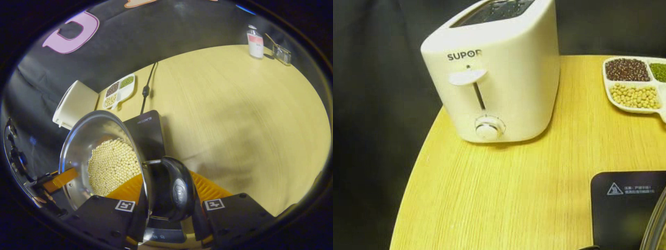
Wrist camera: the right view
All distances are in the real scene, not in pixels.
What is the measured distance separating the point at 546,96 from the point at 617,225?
19.1cm

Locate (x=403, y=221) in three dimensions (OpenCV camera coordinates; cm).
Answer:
(-12.8, 12.0, 28.9)

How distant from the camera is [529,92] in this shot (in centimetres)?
28.5

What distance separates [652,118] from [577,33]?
0.227 m

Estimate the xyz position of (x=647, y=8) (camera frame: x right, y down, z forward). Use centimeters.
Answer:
(21.3, -23.9, 35.2)

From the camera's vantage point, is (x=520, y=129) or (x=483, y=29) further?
(x=520, y=129)

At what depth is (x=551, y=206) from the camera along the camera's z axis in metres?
0.249

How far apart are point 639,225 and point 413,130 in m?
0.500

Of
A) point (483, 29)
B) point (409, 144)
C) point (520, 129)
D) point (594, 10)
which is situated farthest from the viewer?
point (409, 144)

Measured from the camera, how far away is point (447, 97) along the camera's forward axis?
0.964ft

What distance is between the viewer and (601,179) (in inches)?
8.49

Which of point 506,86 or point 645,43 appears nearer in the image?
point 506,86

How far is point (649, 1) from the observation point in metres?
0.342

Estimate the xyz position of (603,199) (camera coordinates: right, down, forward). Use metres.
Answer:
(0.087, 0.072, 0.200)

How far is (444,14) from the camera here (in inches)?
18.13

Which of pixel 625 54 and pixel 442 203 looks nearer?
pixel 442 203

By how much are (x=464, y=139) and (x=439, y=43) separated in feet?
0.495

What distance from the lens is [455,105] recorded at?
0.989 ft

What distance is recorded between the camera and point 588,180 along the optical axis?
0.262 metres

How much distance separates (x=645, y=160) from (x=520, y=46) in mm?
199

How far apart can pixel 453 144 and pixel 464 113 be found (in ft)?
0.253

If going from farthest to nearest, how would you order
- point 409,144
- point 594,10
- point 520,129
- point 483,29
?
point 409,144, point 594,10, point 520,129, point 483,29

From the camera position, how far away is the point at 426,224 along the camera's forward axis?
0.277 meters
